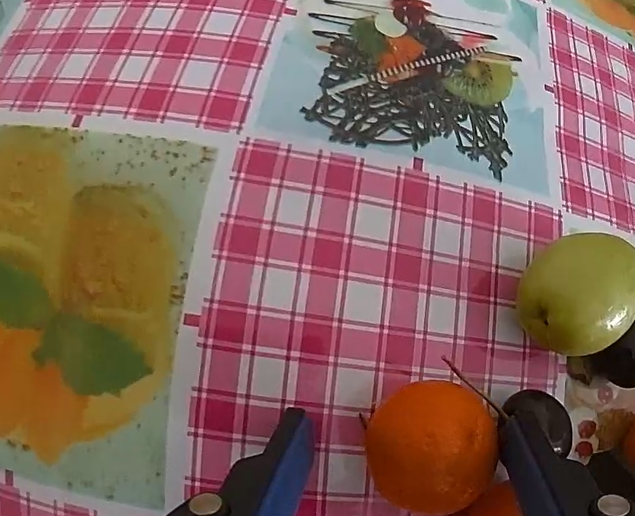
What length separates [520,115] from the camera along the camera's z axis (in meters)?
0.170

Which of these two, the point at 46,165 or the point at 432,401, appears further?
the point at 46,165

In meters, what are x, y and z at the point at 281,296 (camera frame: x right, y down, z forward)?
(-0.011, 0.012, 0.136)

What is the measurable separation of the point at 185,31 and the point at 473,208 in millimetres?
131

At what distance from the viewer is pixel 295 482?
0.302 ft

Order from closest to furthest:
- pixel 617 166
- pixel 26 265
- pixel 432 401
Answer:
pixel 432 401 → pixel 26 265 → pixel 617 166

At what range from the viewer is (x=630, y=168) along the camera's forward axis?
17.5 centimetres

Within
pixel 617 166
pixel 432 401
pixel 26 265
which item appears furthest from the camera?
pixel 617 166

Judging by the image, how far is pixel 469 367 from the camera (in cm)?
13.9

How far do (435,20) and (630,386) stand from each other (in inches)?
6.87

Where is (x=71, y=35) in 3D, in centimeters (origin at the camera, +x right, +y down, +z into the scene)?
(-10.7, -9.3, 15.1)

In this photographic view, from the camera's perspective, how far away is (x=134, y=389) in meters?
0.123

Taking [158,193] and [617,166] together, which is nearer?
[158,193]

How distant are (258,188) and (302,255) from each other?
0.087ft

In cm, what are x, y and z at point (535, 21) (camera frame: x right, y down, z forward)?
(10.4, -12.6, 18.8)

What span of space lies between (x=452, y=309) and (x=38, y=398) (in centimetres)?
14.0

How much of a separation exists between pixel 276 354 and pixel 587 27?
235 mm

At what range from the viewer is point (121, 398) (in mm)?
122

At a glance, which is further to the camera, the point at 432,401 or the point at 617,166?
the point at 617,166

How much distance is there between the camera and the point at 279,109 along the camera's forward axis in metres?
0.153

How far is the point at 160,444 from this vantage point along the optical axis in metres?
0.120

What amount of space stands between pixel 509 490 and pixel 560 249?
77 millimetres

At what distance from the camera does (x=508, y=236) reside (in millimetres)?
153
